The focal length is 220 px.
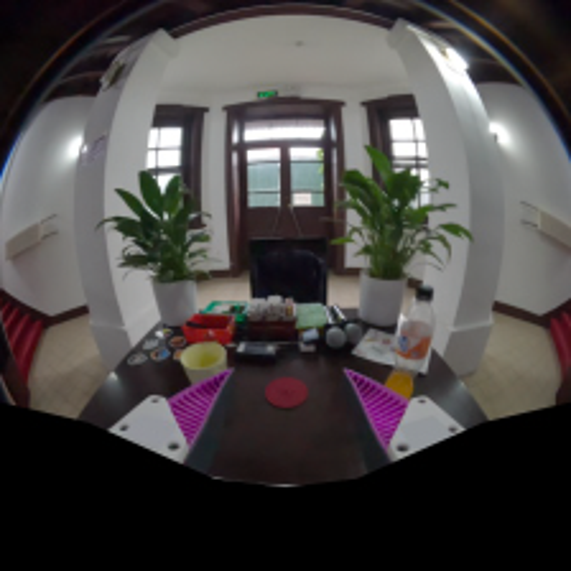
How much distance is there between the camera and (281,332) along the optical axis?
71.1cm

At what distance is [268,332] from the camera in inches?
28.18

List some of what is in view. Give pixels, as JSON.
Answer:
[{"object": "dark counter", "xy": [281, 439]}, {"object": "orange-based bottle", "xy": [409, 345]}, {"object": "yellow cup", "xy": [205, 360]}]
